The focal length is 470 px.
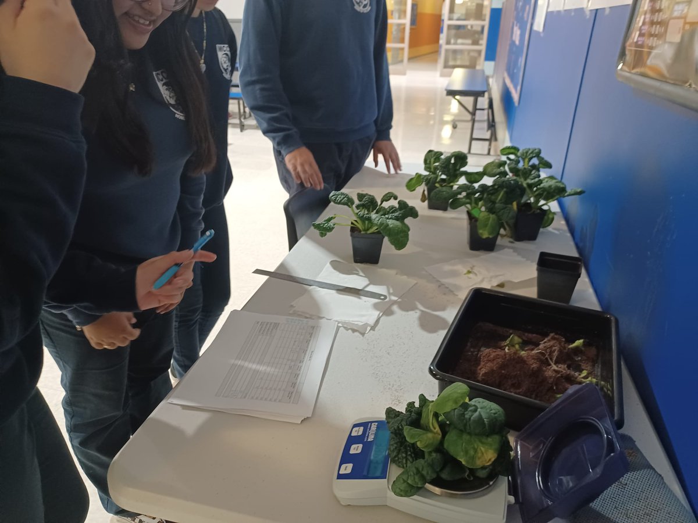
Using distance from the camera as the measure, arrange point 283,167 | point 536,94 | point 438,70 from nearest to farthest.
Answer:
point 283,167 → point 536,94 → point 438,70

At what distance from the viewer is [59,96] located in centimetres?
55

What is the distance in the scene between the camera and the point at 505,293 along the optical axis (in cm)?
90

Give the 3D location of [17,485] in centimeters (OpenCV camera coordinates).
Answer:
(-52, 35, 75)

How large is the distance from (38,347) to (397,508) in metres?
0.61

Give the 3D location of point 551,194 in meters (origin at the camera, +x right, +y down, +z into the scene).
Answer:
(0.53, -0.17, 1.22)

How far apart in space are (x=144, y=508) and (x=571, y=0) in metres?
2.13

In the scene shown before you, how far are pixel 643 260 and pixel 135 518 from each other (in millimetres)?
1317

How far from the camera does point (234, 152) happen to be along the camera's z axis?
473 cm

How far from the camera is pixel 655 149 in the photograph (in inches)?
34.6

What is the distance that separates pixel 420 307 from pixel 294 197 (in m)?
0.66

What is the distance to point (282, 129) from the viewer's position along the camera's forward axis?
5.53ft

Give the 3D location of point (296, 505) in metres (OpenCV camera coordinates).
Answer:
(-0.06, 0.30, 0.58)

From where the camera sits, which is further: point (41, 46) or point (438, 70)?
point (438, 70)

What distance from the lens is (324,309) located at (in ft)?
3.25

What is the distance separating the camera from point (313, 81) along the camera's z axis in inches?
68.3

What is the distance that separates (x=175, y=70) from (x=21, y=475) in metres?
0.77

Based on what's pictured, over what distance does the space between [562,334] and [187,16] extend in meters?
0.95

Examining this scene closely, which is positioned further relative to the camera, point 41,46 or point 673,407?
point 673,407

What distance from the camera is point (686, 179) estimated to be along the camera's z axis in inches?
29.1

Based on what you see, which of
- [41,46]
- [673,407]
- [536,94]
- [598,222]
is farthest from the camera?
[536,94]

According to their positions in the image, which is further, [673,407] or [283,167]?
[283,167]

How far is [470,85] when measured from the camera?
4613 mm
